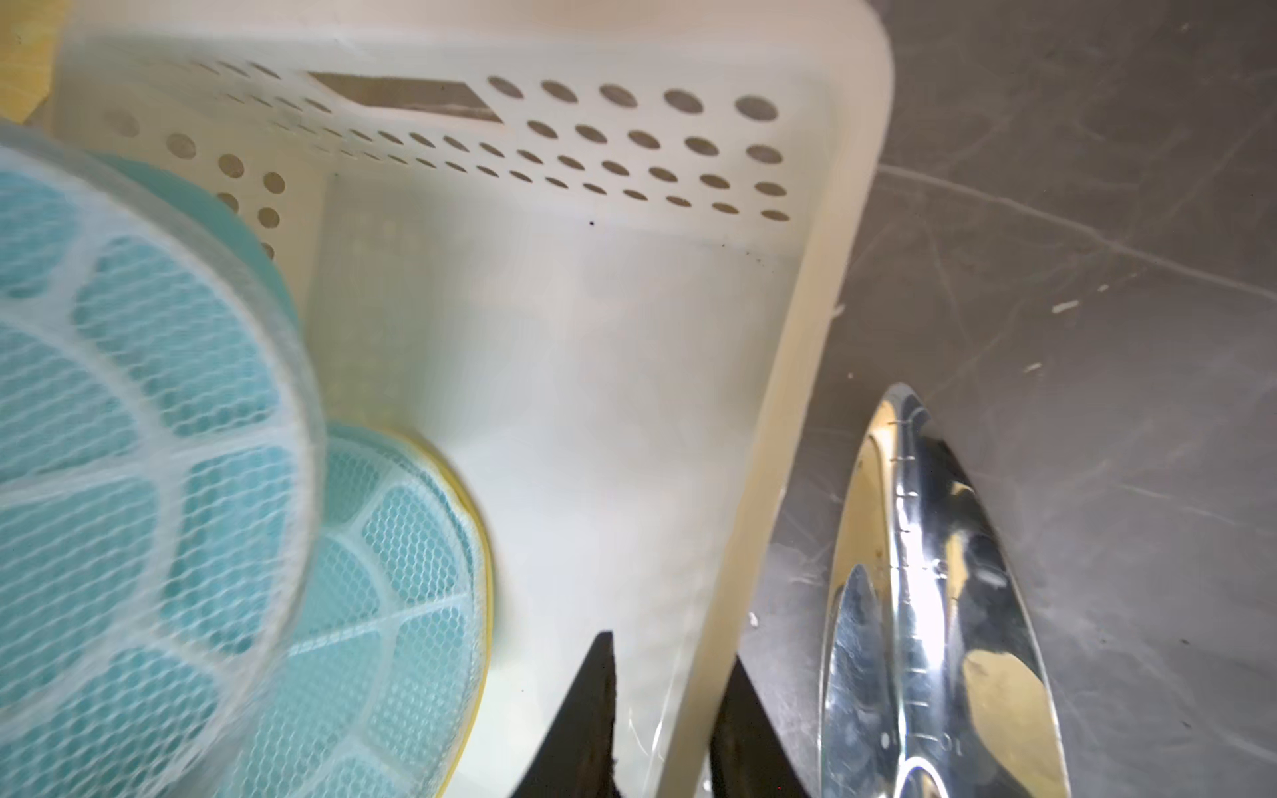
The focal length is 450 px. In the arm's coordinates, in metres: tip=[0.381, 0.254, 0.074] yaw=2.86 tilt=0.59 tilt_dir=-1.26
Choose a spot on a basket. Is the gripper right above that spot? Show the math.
Basket: at (552, 339)
Spot straight below the gripper: (717, 564)
Offset right in the image ~ -0.062 m
Offset up in the image ~ 0.073 m
Image right, in the arm's axes = (cos(yaw), sin(yaw)) = (cos(2.86), sin(2.86)) = (-0.961, 0.278)
Image up, in the arm's axes = (-sin(yaw), cos(yaw)) = (-0.278, -0.961)
Move = offset right * image right + offset up * image up = -0.062 * (-0.961, 0.278) + 0.073 * (-0.278, -0.961) = (0.039, -0.087) m
Goal = tip + move = (0.381, 0.254) + (0.039, -0.087) = (0.420, 0.167) m
Length of the move = sqrt(0.039**2 + (-0.087)**2) = 0.095 m
Lined up (within 0.02 m)? 0.095 >= 0.02, so no
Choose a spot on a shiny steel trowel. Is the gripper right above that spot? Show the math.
Shiny steel trowel: at (938, 716)
Spot straight below the gripper: (717, 564)
Offset right in the image ~ 0.062 m
Offset up in the image ~ -0.028 m
Image right, in the arm's axes = (cos(yaw), sin(yaw)) = (cos(2.86), sin(2.86)) = (-0.961, 0.278)
Image up, in the arm's axes = (-sin(yaw), cos(yaw)) = (-0.278, -0.961)
Move = offset right * image right + offset up * image up = 0.062 * (-0.961, 0.278) + (-0.028) * (-0.278, -0.961) = (-0.052, 0.044) m
Goal = tip + move = (0.381, 0.254) + (-0.052, 0.044) = (0.329, 0.298) m
Length of the move = sqrt((-0.052)**2 + 0.044**2) = 0.068 m
Lined up (within 0.02 m)? 0.068 >= 0.02, so no
